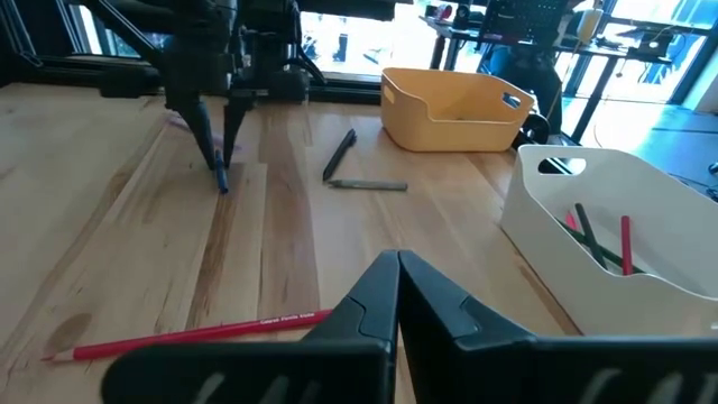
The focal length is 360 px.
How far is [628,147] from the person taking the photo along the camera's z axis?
9.953 ft

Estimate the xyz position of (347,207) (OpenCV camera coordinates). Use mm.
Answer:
(-19, 4, 363)

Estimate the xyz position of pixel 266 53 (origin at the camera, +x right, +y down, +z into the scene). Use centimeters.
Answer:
(-15.5, -23.2, 56.0)

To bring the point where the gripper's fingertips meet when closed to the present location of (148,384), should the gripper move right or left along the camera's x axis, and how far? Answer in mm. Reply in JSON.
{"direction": "left", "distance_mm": 32}

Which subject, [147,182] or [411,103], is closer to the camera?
[147,182]

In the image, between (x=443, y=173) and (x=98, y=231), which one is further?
(x=443, y=173)

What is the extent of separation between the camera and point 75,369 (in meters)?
0.198

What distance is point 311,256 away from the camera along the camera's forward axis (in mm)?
298

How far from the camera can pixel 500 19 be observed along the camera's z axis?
2.090 meters

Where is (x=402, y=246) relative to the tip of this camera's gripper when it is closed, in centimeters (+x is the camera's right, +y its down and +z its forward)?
(2.1, 2.0, 21.5)

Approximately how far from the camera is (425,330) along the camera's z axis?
73 mm

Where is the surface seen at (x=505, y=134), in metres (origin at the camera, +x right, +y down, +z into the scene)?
(0.192, -0.095, 0.502)

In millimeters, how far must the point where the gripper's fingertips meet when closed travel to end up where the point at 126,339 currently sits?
200

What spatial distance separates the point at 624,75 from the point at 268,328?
471.0 centimetres

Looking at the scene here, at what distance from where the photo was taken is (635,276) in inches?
8.61

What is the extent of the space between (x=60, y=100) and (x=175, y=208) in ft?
1.024

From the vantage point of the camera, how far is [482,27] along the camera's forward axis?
83.45 inches

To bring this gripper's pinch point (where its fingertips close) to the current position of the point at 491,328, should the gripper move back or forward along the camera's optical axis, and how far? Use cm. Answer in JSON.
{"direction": "back", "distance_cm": 4.8}

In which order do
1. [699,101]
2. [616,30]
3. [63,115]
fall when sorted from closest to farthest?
[63,115]
[616,30]
[699,101]

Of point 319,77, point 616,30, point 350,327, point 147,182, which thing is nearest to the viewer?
point 350,327

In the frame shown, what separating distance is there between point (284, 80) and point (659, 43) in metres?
2.906

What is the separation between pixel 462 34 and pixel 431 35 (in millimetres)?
783

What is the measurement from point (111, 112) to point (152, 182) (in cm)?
19.1

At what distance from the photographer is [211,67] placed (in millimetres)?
309

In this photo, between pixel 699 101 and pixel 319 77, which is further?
pixel 699 101

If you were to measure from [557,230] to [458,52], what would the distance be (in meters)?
3.250

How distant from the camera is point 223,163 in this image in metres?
0.384
